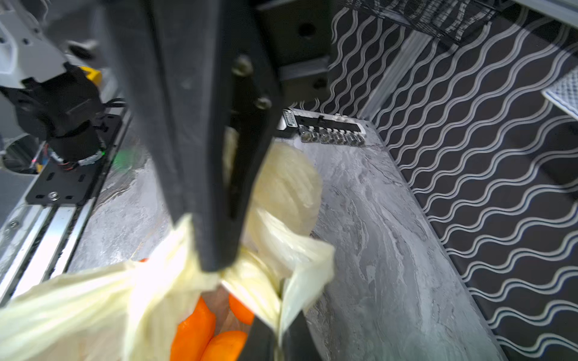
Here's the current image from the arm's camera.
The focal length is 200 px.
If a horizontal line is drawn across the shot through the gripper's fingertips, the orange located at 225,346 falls below it.
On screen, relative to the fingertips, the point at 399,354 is lower.
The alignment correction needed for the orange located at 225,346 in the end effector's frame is 6.2 cm left and 17.3 cm down.
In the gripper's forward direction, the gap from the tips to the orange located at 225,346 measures 6.0 cm.
